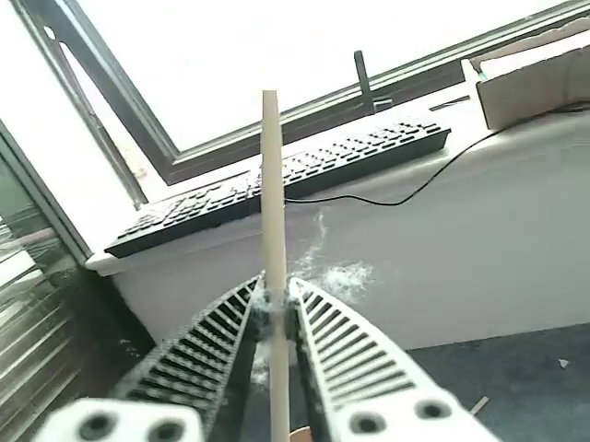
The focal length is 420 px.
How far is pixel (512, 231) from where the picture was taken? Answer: Along the camera's viewing axis, pixel (512, 231) is 51 centimeters out.
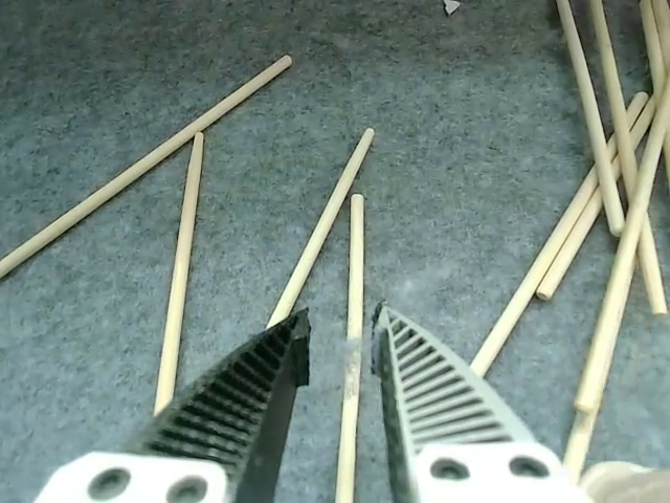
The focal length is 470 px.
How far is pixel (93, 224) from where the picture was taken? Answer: Along the camera's viewing axis, pixel (93, 224) is 20 centimeters out.
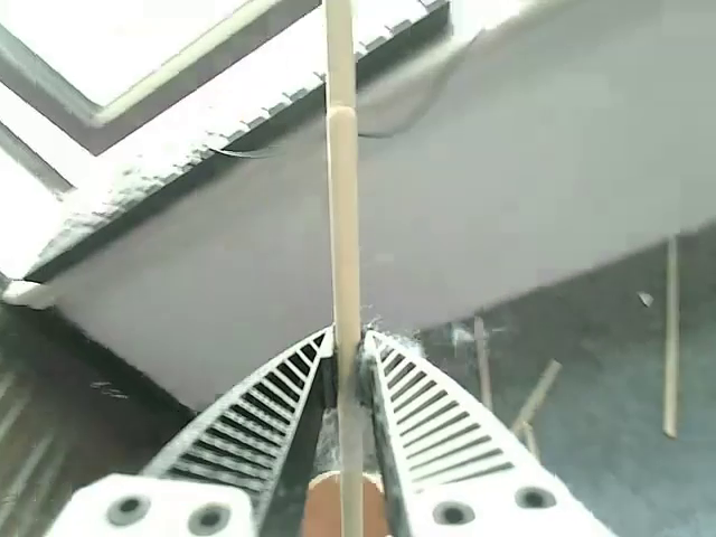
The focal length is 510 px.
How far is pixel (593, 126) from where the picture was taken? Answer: Along the camera's viewing axis, pixel (593, 126) is 43 centimeters out.
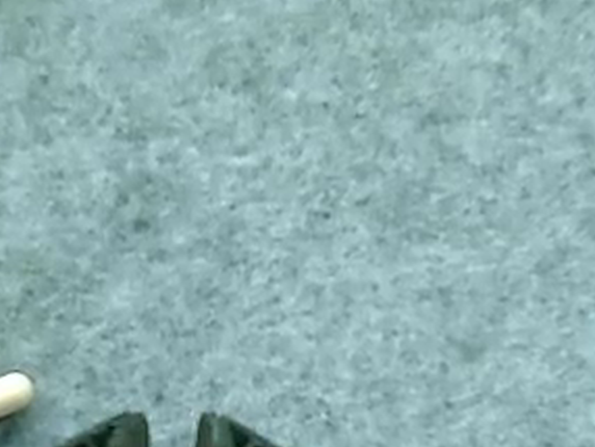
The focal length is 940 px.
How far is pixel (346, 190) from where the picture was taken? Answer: Along the camera's viewing axis, pixel (346, 190) is 23 centimeters out.
